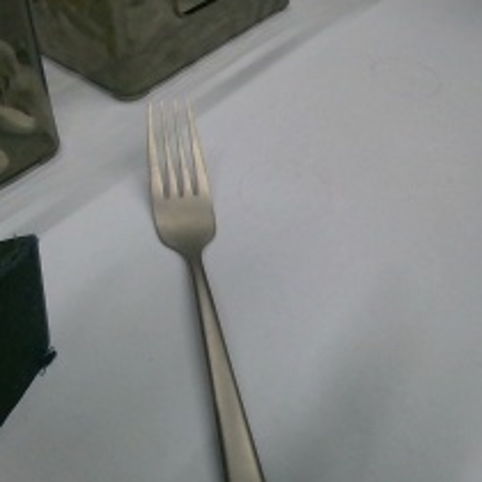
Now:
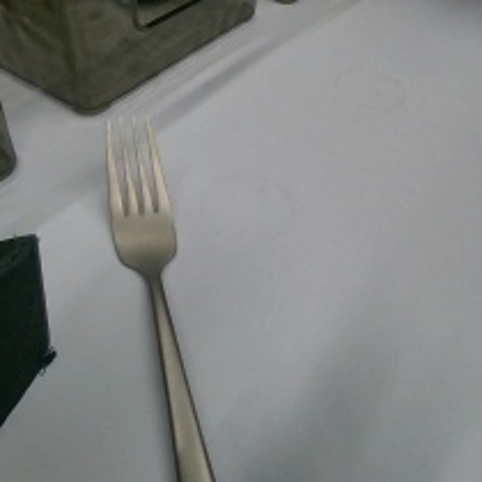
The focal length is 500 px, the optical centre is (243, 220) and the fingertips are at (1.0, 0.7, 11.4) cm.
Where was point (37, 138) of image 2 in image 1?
[79, 123]
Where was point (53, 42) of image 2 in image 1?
[96, 29]
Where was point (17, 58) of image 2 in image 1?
[59, 45]
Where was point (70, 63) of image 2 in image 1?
[111, 50]
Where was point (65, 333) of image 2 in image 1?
[96, 315]
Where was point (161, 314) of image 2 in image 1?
[202, 292]
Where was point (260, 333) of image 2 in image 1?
[298, 315]
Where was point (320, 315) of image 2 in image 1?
[355, 299]
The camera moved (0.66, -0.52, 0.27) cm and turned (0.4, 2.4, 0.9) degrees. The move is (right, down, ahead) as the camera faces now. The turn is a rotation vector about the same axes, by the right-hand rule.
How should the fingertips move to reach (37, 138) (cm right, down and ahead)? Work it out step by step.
Match in image 1: (79, 123)
Lens distortion: small
Corrected for the turn = (79, 123) rotated by (-0.4, -2.4, -0.9) degrees = (54, 128)
Shift in x = 54 - 37 = 17 px
Pixels from centre = 54 - 243 = -189 px
Depth = (focal length * move right - pixels from centre * move ahead) / shift = (500 * 0.66 - (-189) * 0.27) / 17 = (330 - (-51.03)) / 17 = 381.03 / 17 = 22.4 cm
Right of the camera = (x - centre x) * depth / focal length = (37 - 243) * 22.4 / 500 = -9.2 cm
Down from the camera = (y - centre y) * depth / focal length = (138 - 220) * 22.4 / 500 = -3.7 cm
Offset = (right, down, depth) - fingertips = (-9.2, -3.7, 22.4) - (1.0, 0.7, 11.4) = (-10.2, -4.4, 11.0) cm
Would closing now pinch that exact spot? no
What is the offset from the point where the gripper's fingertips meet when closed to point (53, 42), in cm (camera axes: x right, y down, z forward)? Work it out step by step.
Match in image 1: (96, 29)
Lens distortion: small
Corrected for the turn = (96, 29) rotated by (-0.4, -2.4, -0.9) degrees = (70, 33)
Shift in x = 70 - 53 = 17 px
Pixels from centre = 70 - 243 = -173 px
Depth = (focal length * move right - pixels from centre * move ahead) / shift = (500 * 0.66 - (-173) * 0.27) / 17 = (330 - (-46.71)) / 17 = 376.71 / 17 = 22.2 cm
Right of the camera = (x - centre x) * depth / focal length = (53 - 243) * 22.2 / 500 = -8.4 cm
Down from the camera = (y - centre y) * depth / focal length = (42 - 220) * 22.2 / 500 = -7.9 cm
Offset = (right, down, depth) - fingertips = (-8.4, -7.9, 22.2) - (1.0, 0.7, 11.4) = (-9.4, -8.6, 10.8) cm
Would closing now pinch that exact spot? no
